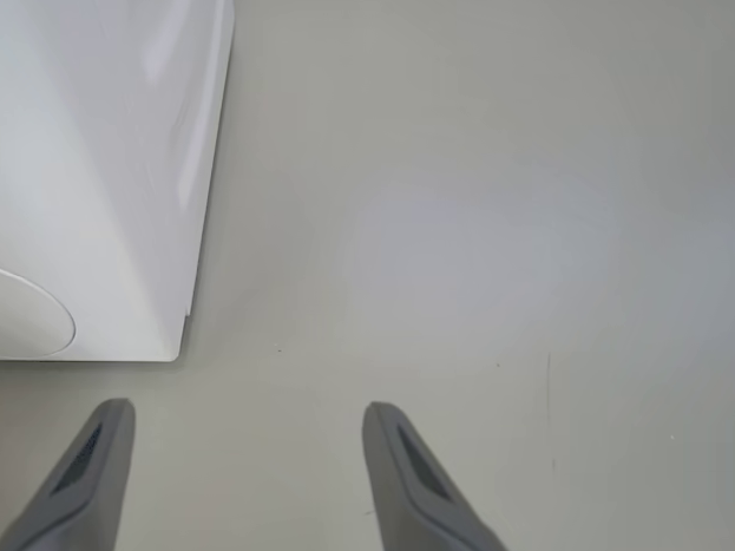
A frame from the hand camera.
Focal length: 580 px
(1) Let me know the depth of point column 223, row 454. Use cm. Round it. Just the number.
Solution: 34
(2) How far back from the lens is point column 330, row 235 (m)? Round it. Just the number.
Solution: 0.45
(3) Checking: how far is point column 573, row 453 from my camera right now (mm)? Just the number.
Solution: 356
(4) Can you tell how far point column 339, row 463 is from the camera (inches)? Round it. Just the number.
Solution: 13
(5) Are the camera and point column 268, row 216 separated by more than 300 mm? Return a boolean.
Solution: true
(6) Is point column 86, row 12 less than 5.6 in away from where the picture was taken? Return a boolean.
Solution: false
